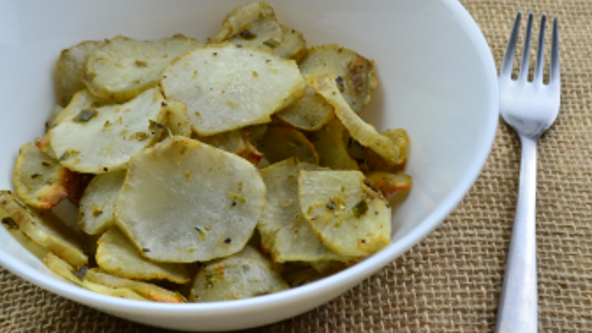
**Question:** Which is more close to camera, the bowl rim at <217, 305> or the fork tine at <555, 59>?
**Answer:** The bowl rim

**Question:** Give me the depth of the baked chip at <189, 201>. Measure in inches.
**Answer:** 12.9 inches

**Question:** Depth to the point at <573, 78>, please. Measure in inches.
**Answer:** 16.8 inches

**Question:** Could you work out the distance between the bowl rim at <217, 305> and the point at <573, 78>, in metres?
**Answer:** 0.210 metres

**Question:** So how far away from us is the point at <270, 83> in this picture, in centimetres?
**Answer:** 35.7 centimetres

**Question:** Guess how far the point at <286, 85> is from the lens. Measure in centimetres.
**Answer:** 35.6 centimetres

